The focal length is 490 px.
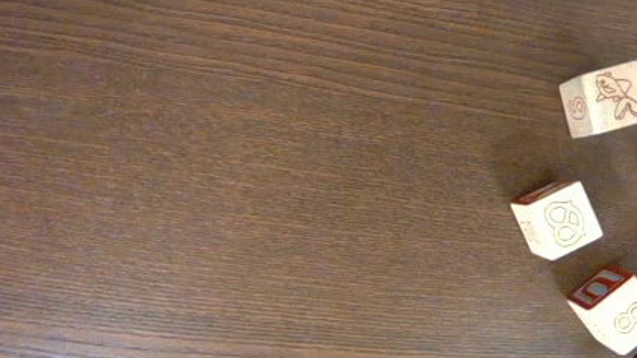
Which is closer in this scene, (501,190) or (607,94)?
(607,94)

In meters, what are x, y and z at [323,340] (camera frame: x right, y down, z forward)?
(0.003, 0.089, 0.269)

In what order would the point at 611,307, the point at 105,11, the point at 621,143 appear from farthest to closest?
the point at 105,11 → the point at 621,143 → the point at 611,307

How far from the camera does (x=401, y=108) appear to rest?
0.876ft

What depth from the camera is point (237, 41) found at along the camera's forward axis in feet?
0.90

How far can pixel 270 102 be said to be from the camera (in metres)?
0.27

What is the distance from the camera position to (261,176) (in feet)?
0.90

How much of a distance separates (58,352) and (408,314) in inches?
7.55

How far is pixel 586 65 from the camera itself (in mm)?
258

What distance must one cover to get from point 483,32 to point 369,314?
0.17 m

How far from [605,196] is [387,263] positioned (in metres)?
0.13

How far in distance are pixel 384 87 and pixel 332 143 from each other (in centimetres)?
4.1

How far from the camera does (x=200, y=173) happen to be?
276 millimetres

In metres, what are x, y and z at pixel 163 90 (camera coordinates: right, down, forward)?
(-0.081, -0.047, 0.279)

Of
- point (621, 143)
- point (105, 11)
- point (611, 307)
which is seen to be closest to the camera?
point (611, 307)

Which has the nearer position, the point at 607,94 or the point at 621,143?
the point at 607,94

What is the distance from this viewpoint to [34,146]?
0.933 feet

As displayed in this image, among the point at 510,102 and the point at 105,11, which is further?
the point at 105,11

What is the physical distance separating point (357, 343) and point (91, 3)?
0.755ft

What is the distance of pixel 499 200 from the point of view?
0.857 ft

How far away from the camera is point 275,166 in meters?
0.27

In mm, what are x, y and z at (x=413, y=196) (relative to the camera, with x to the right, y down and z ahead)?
(52, 10, 266)

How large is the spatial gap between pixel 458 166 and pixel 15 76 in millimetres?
240
